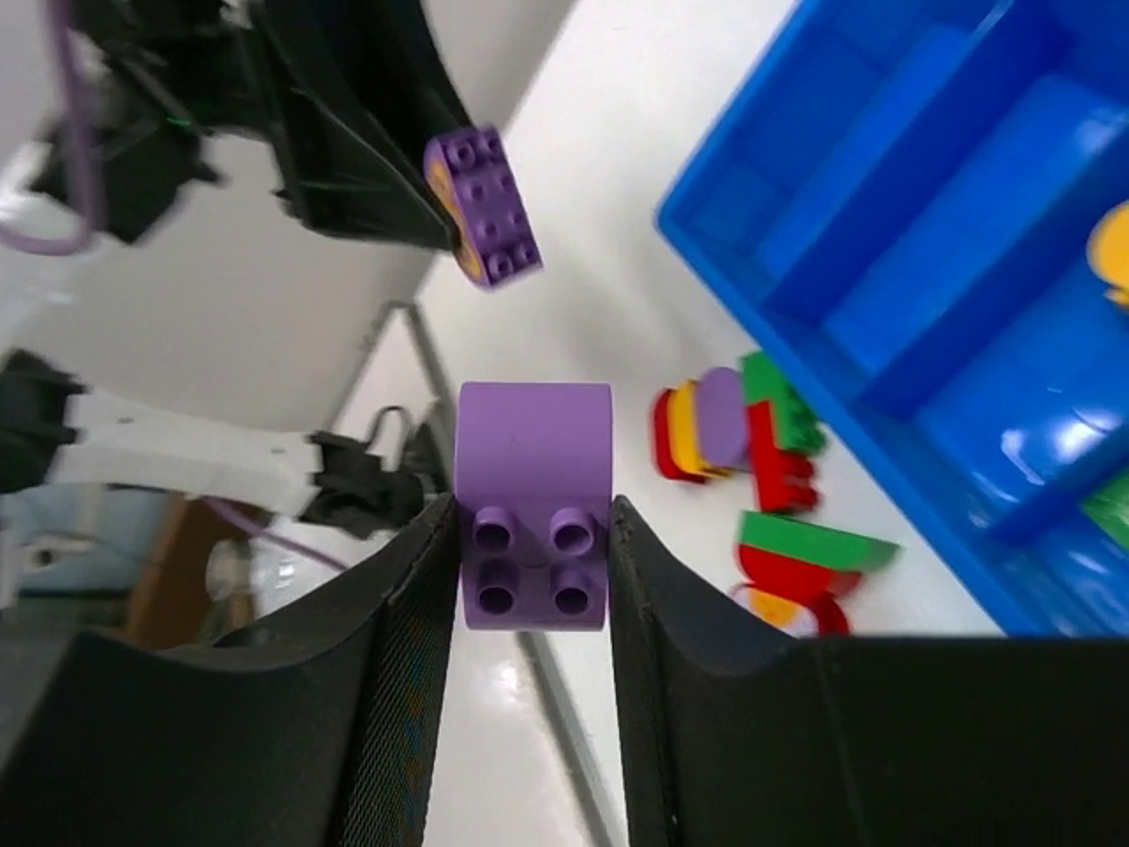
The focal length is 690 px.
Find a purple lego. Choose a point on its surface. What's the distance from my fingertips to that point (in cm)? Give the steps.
Where the fingertips would meet: at (535, 511), depth ≈ 14.9 cm
Purple lego: at (531, 440), depth ≈ 13.7 cm
Ahead = object depth - fingertip depth = 13.7 - 14.9 = -1.2 cm
Right of the fingertips ≈ 0.0 cm
Down from the fingertips ≈ -1.5 cm
Distance = √(ahead² + right² + down²) = √((-1.2)² + 0.0² + (-1.5)²) = 1.9 cm
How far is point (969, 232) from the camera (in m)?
0.35
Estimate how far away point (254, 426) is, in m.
1.00
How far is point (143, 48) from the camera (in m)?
0.33
